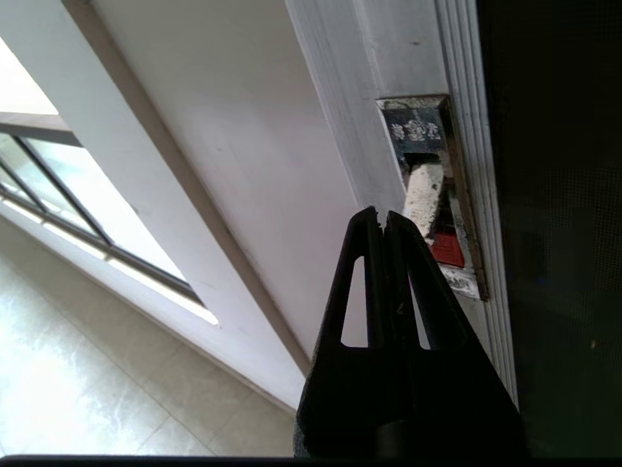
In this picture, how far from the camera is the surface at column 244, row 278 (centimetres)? Close to 104.0 centimetres.
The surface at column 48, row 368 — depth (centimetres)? Its depth is about 261.9 centimetres.
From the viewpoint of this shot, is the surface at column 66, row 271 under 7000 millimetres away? yes
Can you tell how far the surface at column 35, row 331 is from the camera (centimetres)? 297.6 centimetres, roughly.
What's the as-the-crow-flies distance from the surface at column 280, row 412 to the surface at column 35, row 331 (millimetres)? Just about 2097 millimetres.
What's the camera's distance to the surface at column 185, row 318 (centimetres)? I'd say 187.9 centimetres.
